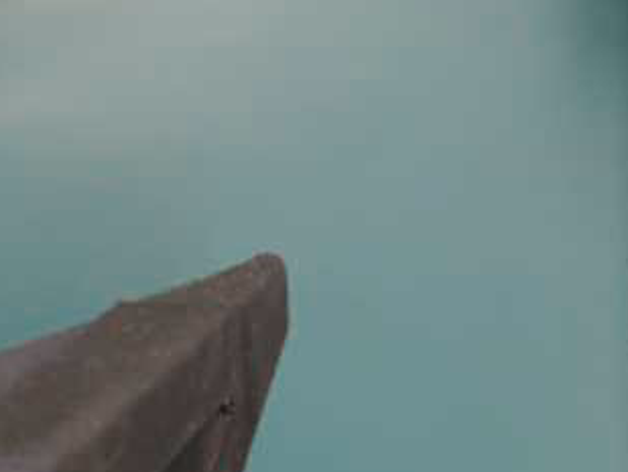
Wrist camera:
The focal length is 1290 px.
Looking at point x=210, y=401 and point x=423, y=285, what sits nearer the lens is point x=210, y=401.
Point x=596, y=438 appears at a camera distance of 25.5 cm.
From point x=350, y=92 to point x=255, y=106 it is 2.1 cm.
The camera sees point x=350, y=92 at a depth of 28.5 cm.
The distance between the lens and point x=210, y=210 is 27.4 cm.
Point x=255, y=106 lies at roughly 28.4 cm from the camera.
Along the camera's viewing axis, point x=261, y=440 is 25.6 cm out.
